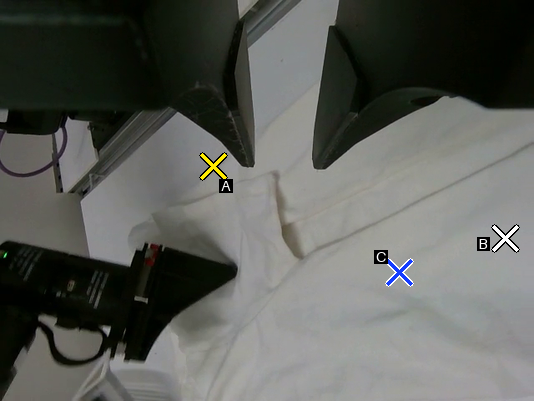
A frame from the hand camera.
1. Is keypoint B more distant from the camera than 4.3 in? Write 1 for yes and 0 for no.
1
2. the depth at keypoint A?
Approximately 14.5 in
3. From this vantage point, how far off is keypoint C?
Approximately 9.2 in
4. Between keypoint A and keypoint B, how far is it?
Approximately 10.9 in
